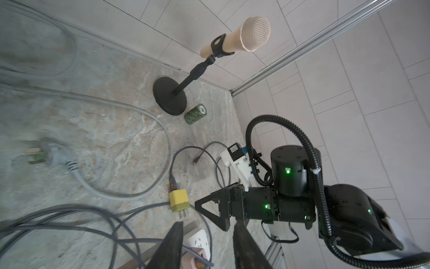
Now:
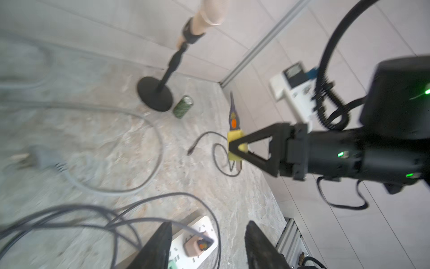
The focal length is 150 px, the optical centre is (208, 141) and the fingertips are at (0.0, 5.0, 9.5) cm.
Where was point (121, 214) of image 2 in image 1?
[123, 219]
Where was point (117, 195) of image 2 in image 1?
[122, 199]
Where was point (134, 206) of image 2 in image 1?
[136, 212]
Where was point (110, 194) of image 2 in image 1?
[115, 198]
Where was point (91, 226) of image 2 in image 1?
[93, 229]
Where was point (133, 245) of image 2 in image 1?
[131, 252]
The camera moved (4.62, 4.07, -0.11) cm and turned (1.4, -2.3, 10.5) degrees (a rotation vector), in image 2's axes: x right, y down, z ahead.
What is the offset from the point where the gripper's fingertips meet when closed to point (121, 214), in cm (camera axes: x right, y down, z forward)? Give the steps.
Match in image 1: (123, 219)
Lens distortion: small
Corrected for the turn = (123, 219) rotated by (-1.4, 2.3, -10.5) degrees = (145, 236)
Parallax in x = 145 - 121 = 24 px
Pixels from centre = 145 - 208 = -63 px
Depth = (focal length * move right - pixels from centre * move ahead) / parallax = (150 * 4.62 - (-63) * (-0.11)) / 24 = (693 - 6.93) / 24 = 686.07 / 24 = 28.6 cm
Right of the camera ~ -16.6 cm
Down from the camera ~ 13.0 cm
Offset = (right, down, depth) - fingertips = (-16.6, 13.0, 28.6) - (0.0, 5.0, 9.5) = (-16.6, 8.0, 19.1) cm
Between the fingers? no
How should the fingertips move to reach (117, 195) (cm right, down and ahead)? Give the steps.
Match in image 1: (122, 199)
Lens distortion: small
Corrected for the turn = (122, 199) rotated by (-1.4, 2.3, -10.5) degrees = (141, 216)
Parallax in x = 141 - 117 = 24 px
Pixels from centre = 141 - 208 = -67 px
Depth = (focal length * move right - pixels from centre * move ahead) / parallax = (150 * 4.62 - (-67) * (-0.11)) / 24 = (693 - 7.37) / 24 = 685.63 / 24 = 28.6 cm
Right of the camera ~ -17.3 cm
Down from the camera ~ 9.6 cm
Offset = (right, down, depth) - fingertips = (-17.3, 9.6, 28.6) - (0.0, 5.0, 9.5) = (-17.3, 4.6, 19.1) cm
Between the fingers? no
